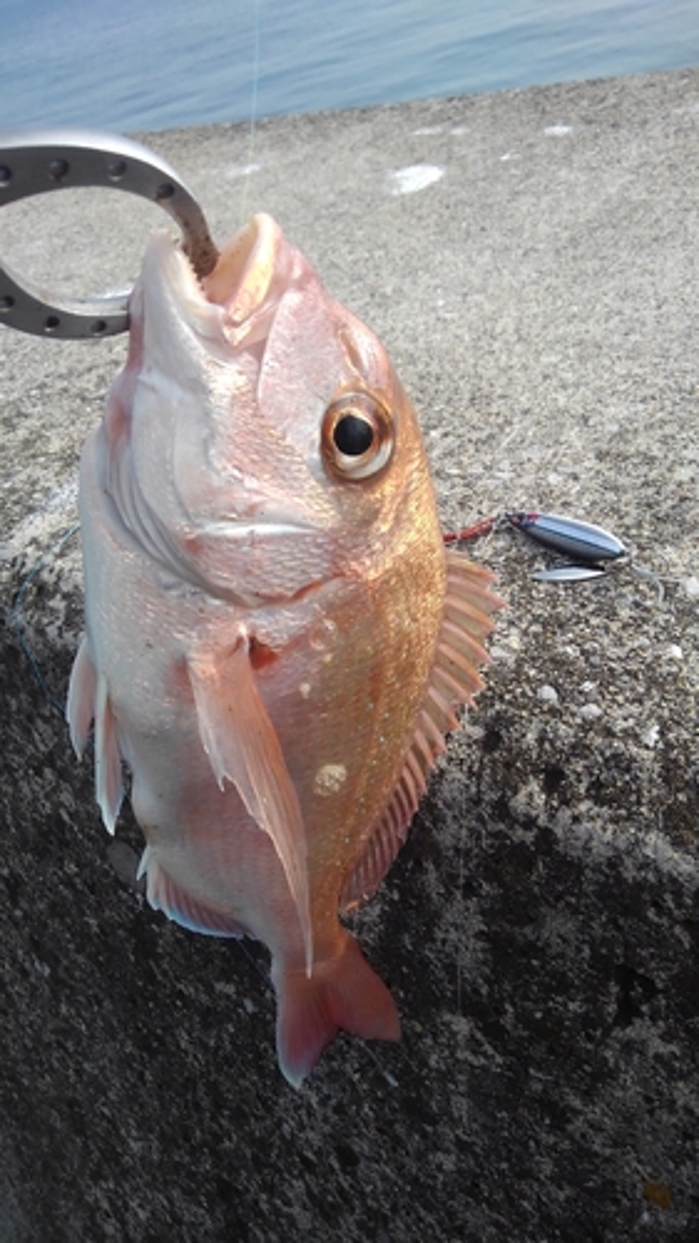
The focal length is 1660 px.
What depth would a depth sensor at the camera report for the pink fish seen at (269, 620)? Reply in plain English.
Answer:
Looking through the camera, the pink fish seen at (269, 620) is about 18.3 in away.
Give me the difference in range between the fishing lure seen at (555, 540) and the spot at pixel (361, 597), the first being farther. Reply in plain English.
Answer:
The fishing lure seen at (555, 540) is more remote from the camera than the spot at pixel (361, 597) by 3.7 in.
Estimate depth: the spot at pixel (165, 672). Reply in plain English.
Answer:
The depth of the spot at pixel (165, 672) is 18.5 in.
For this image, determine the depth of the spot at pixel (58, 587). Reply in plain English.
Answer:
As far as I can tell, the spot at pixel (58, 587) is 23.4 in from the camera.
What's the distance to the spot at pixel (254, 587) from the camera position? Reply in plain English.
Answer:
In this image, the depth of the spot at pixel (254, 587) is roughly 18.3 in.
